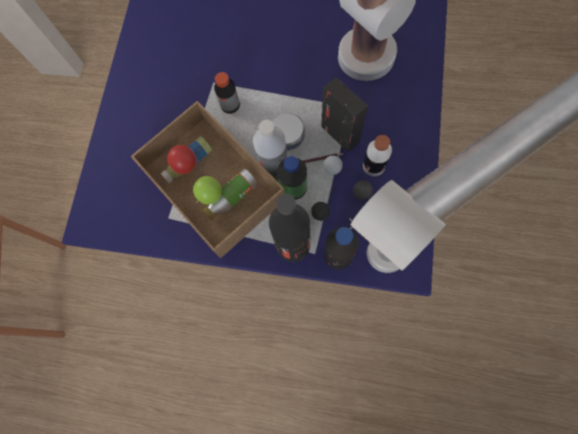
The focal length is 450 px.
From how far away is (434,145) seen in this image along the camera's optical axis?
1.051m

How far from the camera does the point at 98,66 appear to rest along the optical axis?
85.39 inches

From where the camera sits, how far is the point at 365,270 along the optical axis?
3.204ft

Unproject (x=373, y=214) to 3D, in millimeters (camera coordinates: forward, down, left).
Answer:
(446, -2, -82)

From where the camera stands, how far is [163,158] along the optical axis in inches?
42.14

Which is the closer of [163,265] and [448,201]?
[448,201]

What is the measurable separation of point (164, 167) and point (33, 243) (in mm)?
1224

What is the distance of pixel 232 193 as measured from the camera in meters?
0.987

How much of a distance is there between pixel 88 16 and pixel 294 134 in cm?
182.3

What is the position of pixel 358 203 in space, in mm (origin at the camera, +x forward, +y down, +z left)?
(1019, -30, -156)

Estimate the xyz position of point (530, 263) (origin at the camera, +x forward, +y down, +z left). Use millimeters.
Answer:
(1808, 179, -932)

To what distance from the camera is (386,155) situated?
946 millimetres

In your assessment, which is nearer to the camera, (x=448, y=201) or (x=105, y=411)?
(x=448, y=201)

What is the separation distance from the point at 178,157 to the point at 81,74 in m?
1.555

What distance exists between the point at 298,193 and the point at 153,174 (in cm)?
35.8

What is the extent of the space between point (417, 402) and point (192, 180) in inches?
47.85

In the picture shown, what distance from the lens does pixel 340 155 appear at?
1.048 m

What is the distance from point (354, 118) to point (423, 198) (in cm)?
47.7

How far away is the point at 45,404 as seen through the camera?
1730 millimetres

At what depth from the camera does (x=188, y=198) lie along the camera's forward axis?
3.406 ft
